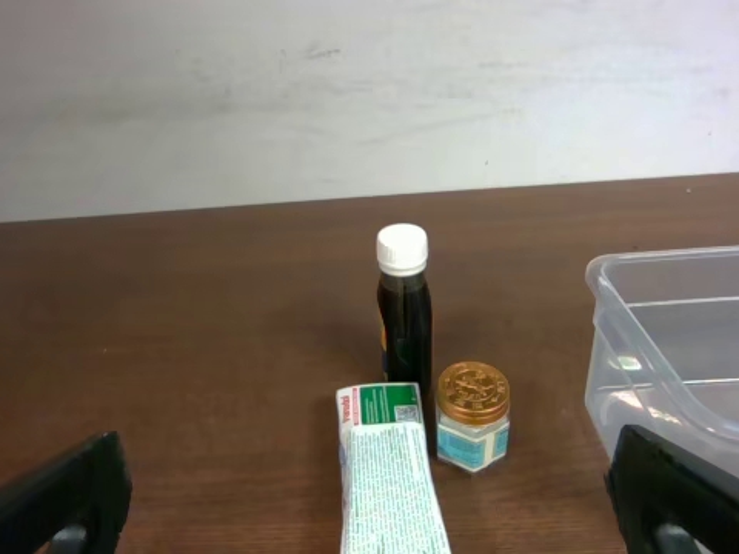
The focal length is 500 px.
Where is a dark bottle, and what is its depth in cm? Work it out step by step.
Pixel: (405, 316)
Edge pixels: (382, 320), (431, 316)
Apparent size = sqrt((431 - 382)^2 + (320 - 316)^2) = 49 px
True size ≈ 3.0 cm
Depth = focal length * true size / apparent size = 500 * 3.0 / 49 = 30.6 cm
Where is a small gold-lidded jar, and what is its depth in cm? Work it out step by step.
Pixel: (473, 385)
Edge pixels: (472, 362), (472, 471)
Apparent size = 471 - 362 = 109 px
True size ≈ 6.0 cm
Depth = focal length * true size / apparent size = 500 * 6.0 / 109 = 27.5 cm
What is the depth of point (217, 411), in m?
0.337
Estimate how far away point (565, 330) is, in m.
0.384
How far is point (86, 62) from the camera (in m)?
0.538
